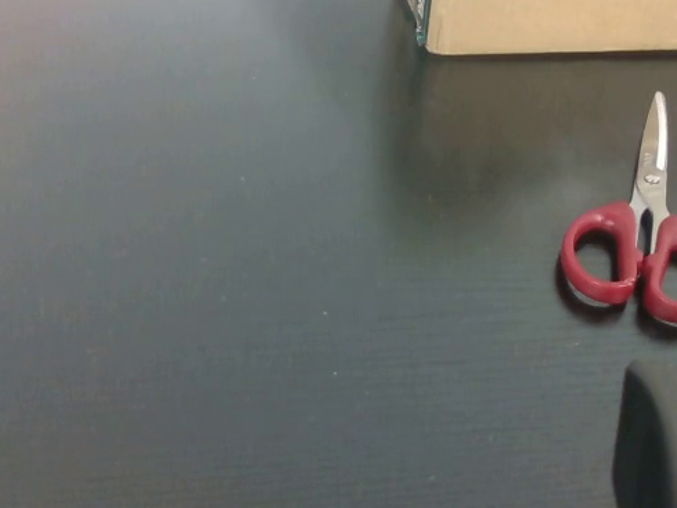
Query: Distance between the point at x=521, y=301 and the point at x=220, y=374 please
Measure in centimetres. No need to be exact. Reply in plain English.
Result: The actual distance between the point at x=521, y=301 and the point at x=220, y=374 is close to 12 centimetres.
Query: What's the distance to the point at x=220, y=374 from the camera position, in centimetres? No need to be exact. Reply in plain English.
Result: The point at x=220, y=374 is at a depth of 29 centimetres.
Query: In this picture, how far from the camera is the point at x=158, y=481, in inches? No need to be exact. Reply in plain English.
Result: The range from the camera to the point at x=158, y=481 is 10 inches.
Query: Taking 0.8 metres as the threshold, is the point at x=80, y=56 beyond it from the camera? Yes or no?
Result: No
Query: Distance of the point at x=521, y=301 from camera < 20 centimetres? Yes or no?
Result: No
